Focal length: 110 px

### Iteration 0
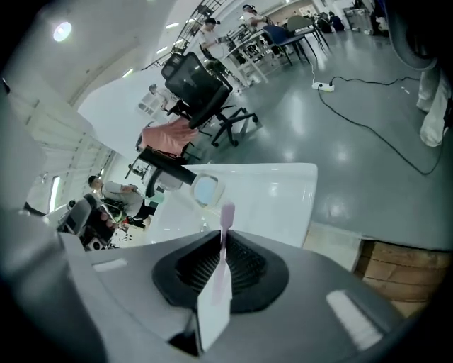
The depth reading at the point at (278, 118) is 0.881 metres.
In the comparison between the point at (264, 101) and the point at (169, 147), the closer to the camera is the point at (264, 101).

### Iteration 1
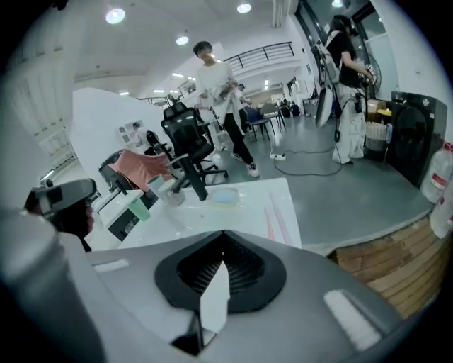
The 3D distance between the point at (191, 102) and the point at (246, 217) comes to 6.948 metres.
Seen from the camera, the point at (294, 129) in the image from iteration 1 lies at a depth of 2.337 metres.
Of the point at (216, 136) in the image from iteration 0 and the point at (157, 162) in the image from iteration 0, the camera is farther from the point at (216, 136) in the image from iteration 0.
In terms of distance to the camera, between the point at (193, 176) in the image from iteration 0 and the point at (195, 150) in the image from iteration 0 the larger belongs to the point at (195, 150) in the image from iteration 0.
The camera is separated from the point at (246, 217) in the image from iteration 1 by 0.275 metres.
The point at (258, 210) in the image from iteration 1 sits 0.276 metres from the camera.
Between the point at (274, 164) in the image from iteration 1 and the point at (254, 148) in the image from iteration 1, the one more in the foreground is the point at (274, 164) in the image from iteration 1.
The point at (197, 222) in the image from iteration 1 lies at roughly 0.334 metres from the camera.
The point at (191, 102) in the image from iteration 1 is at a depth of 5.275 metres.
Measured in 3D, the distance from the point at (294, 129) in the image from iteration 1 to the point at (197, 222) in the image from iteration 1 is 3.097 metres.
